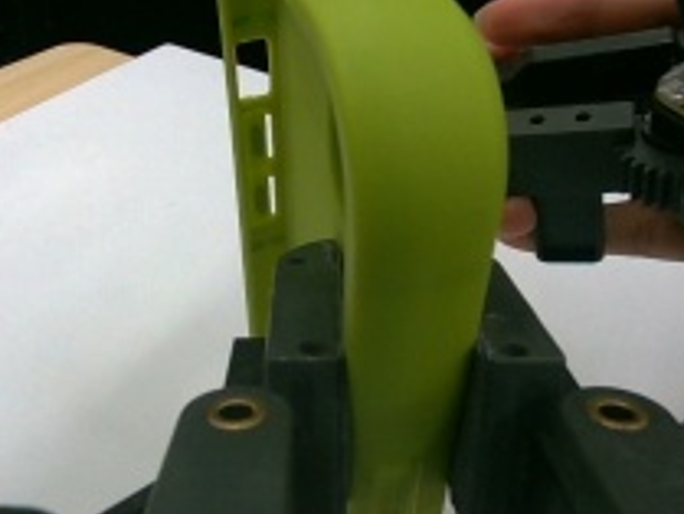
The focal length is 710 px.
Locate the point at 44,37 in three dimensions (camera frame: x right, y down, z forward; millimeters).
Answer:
(-572, -422, 1335)

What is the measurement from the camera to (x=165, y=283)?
335 millimetres

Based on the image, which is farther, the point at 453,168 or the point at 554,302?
the point at 554,302

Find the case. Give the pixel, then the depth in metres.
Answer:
(378, 168), 0.066 metres

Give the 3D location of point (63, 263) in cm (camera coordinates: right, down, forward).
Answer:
(-13.4, 0.3, 33.6)

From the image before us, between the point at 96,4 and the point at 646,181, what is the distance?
133.6cm

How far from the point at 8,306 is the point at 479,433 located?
0.927 feet

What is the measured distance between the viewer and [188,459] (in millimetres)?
62

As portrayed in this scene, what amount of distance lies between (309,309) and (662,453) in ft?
0.14

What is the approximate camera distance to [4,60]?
1.34 metres

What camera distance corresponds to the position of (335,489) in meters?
0.08

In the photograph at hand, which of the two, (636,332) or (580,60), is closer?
(580,60)

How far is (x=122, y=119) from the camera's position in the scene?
455 mm

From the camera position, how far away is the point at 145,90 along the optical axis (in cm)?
49.3

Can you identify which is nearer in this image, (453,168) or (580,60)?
(453,168)

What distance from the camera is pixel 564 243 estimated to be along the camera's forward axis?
0.18 m

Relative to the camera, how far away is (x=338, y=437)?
7.8 cm

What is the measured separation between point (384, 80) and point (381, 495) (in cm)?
5.1
